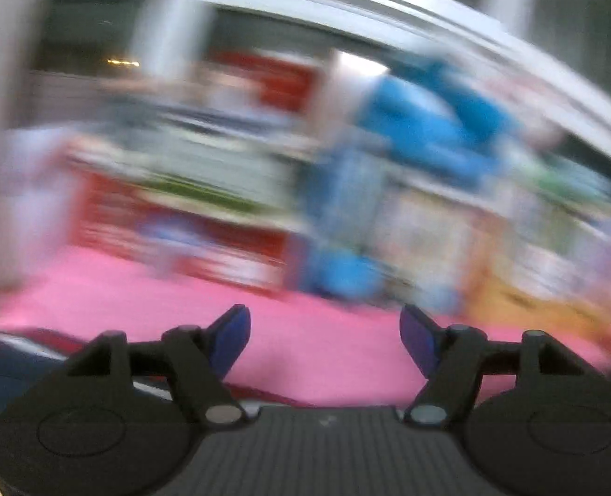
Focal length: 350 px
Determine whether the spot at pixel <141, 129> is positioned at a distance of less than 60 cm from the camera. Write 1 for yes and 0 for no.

1

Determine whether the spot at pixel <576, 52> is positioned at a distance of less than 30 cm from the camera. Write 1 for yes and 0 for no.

0

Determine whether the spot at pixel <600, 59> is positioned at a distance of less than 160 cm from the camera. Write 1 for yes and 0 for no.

1

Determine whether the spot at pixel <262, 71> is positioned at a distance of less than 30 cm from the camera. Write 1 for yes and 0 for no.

0

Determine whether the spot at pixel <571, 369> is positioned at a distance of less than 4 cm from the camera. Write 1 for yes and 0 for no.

0

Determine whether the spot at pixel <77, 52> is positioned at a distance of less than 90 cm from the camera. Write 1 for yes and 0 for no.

1

